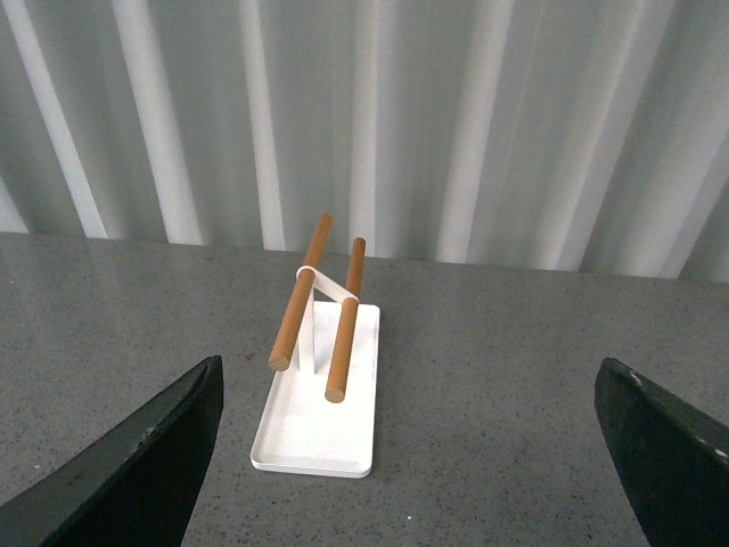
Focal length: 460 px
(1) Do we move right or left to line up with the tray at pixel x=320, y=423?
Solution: Left
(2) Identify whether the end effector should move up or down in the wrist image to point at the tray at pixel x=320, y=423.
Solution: Down
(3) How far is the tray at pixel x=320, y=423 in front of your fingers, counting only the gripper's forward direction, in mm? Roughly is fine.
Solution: 229 millimetres
